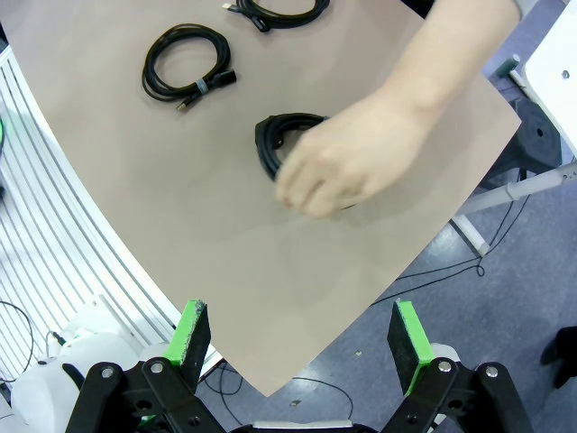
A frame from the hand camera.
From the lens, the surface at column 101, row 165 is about 414 millimeters away.
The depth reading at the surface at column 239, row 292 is 401 millimeters.
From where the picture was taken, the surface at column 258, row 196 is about 415 millimeters away.
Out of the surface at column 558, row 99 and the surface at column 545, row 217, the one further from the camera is the surface at column 545, row 217.
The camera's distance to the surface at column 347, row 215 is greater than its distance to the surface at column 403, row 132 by 133 millimeters.
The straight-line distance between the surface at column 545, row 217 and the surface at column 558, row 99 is 1225 millimeters.
